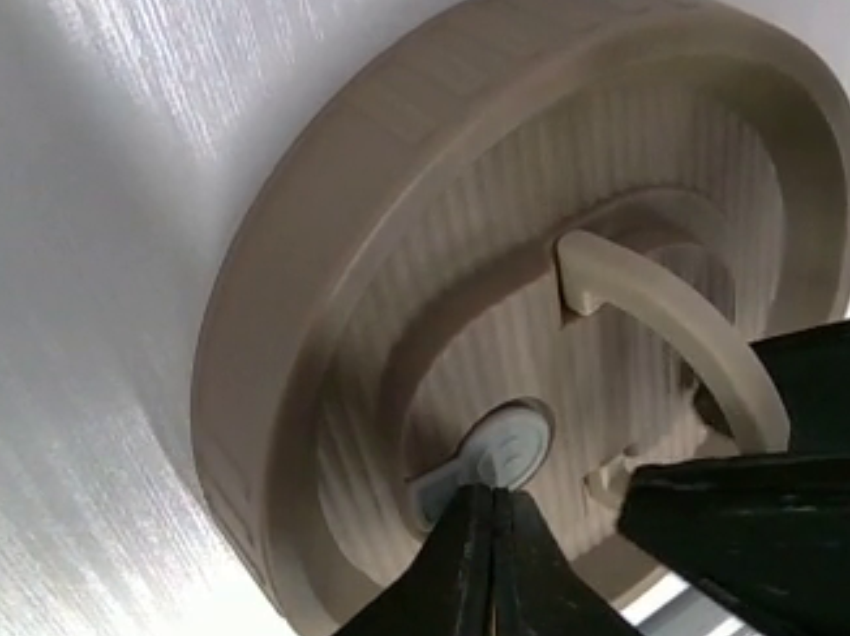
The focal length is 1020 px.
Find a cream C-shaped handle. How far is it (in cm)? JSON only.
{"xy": [600, 274], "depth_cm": 13.8}
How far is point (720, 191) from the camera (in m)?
0.155
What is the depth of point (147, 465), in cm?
13.4
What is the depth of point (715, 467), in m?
0.136
